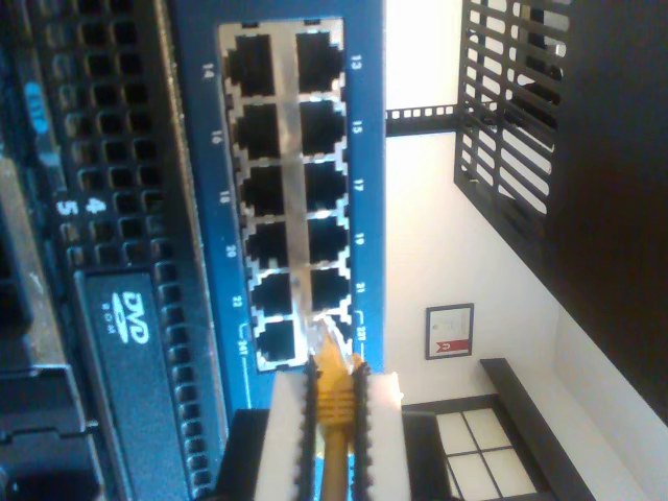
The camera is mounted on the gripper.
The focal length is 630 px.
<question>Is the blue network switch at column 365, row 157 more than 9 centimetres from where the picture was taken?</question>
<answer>yes</answer>
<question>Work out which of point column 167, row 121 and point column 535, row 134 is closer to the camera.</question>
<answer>point column 167, row 121</answer>
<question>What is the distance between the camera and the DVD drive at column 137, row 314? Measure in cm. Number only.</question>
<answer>14.4</answer>
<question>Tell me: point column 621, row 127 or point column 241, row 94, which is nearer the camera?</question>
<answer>point column 241, row 94</answer>
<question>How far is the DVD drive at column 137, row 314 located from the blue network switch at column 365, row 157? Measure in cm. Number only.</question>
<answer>6.3</answer>
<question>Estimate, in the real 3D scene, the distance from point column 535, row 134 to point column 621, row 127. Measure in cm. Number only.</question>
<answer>9.8</answer>
